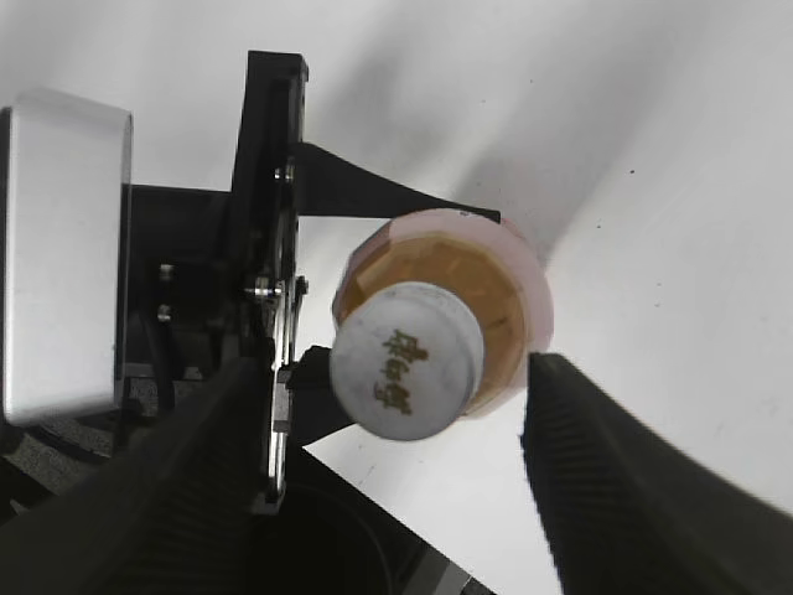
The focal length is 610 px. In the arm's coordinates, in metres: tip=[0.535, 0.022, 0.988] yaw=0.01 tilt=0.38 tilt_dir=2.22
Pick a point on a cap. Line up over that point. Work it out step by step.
Cap: at (408, 360)
Going straight down, the gripper lands at: (395, 399)
Offset right in the picture: about 0.003 m
Offset up in the picture: about 0.009 m
Picture right, in the arm's axes = (cos(yaw), sin(yaw)) = (cos(0.01), sin(0.01)) = (1.000, 0.010)
Picture up, in the arm's axes = (-sin(yaw), cos(yaw)) = (-0.010, 1.000)
Move = offset right * picture right + offset up * picture up = 0.003 * (1.000, 0.010) + 0.009 * (-0.010, 1.000) = (0.003, 0.009) m
Goal = tip + move = (0.535, 0.022) + (0.003, 0.009) = (0.538, 0.031) m
Length of the move = sqrt(0.003^2 + 0.009^2) = 0.009 m
Lined up before moving (within 0.02 m)? 0.009 < 0.02, so yes
